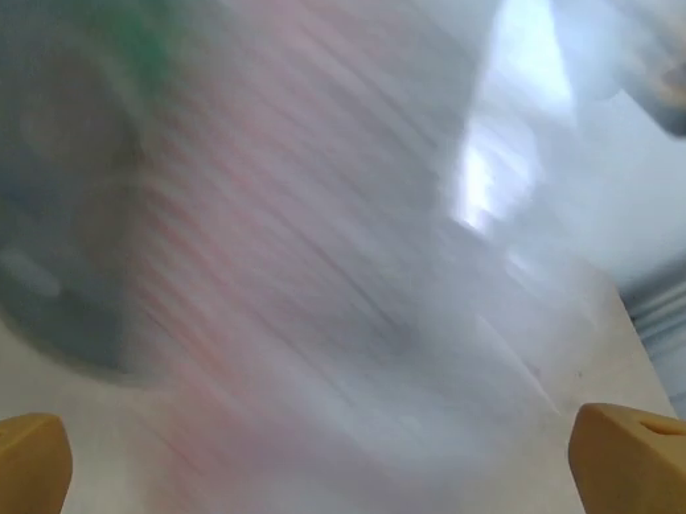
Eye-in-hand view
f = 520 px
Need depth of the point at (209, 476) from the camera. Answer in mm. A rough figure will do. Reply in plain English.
I'd estimate 308 mm.

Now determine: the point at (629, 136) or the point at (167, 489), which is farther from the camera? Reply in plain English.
The point at (629, 136) is farther.

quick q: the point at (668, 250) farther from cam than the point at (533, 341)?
Yep

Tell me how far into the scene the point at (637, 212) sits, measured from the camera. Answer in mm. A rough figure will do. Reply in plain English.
The point at (637, 212) sits about 807 mm away.

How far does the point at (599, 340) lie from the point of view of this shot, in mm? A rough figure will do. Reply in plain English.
That's 739 mm.

